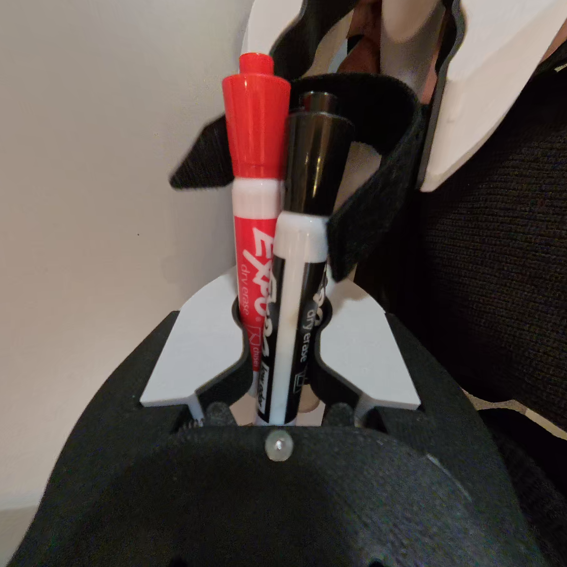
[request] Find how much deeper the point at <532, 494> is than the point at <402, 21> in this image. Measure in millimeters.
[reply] 51
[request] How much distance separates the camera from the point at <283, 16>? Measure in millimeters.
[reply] 79
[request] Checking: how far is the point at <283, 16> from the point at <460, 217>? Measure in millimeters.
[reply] 210
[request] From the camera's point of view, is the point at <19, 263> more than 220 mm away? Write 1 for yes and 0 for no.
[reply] 0
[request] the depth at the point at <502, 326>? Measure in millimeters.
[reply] 182
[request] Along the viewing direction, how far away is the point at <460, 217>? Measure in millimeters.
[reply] 213
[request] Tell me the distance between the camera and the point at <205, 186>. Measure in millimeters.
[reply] 99
